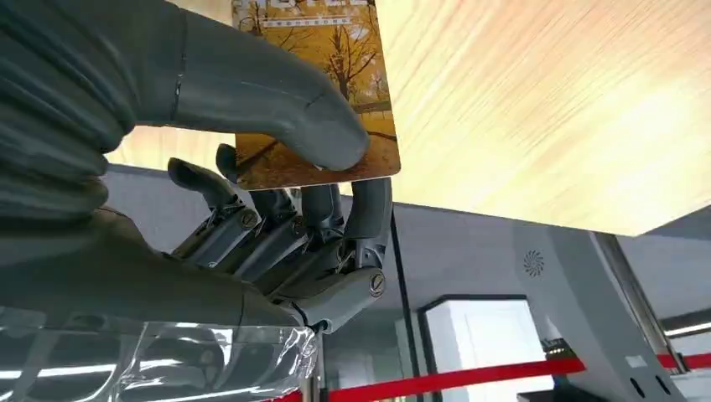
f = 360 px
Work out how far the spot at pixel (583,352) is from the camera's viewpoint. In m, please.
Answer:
Approximately 1.055 metres.
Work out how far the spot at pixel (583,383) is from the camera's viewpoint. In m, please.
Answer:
Approximately 1.043 metres.
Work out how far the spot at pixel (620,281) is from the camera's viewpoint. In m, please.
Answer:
Approximately 1.507 metres.
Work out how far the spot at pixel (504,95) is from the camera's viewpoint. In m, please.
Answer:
Approximately 0.238 metres.
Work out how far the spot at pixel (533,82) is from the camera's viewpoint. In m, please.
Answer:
Approximately 0.231 metres.
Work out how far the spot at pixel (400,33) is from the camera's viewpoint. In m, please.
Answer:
Approximately 0.187 metres.
